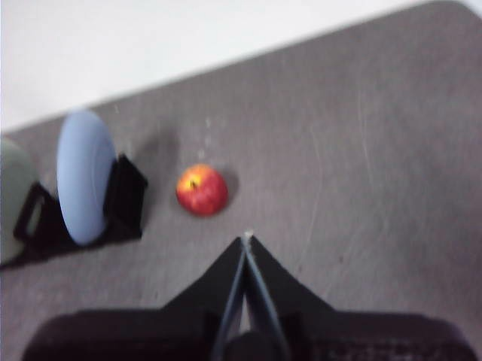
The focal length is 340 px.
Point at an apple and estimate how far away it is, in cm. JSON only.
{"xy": [201, 189], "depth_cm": 48.0}
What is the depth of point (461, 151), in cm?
47.2
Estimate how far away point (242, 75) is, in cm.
72.5
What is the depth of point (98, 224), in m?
0.471
